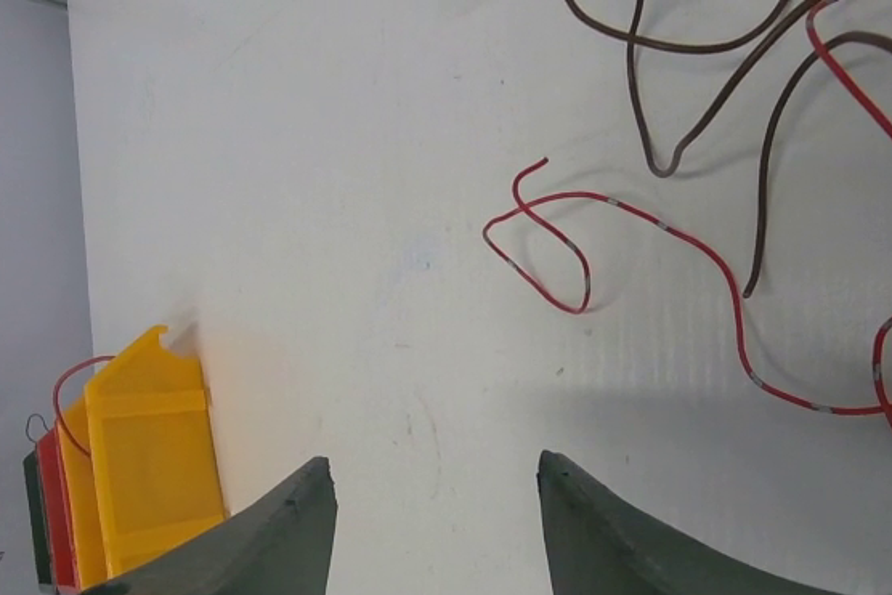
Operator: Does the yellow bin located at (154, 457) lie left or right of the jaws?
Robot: Left
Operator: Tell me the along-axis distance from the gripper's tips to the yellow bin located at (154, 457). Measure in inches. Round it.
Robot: ~6 inches
